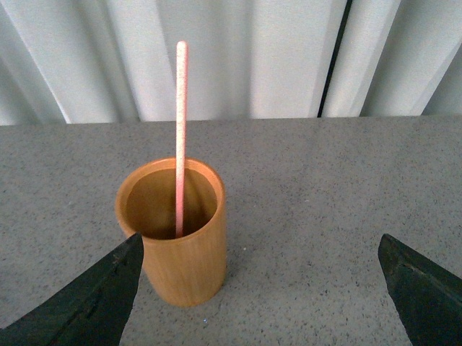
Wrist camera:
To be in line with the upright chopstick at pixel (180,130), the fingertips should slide two inches to the left.
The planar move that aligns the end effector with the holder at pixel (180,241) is two inches to the left and two inches down.
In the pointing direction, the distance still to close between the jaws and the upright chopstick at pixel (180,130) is five inches.
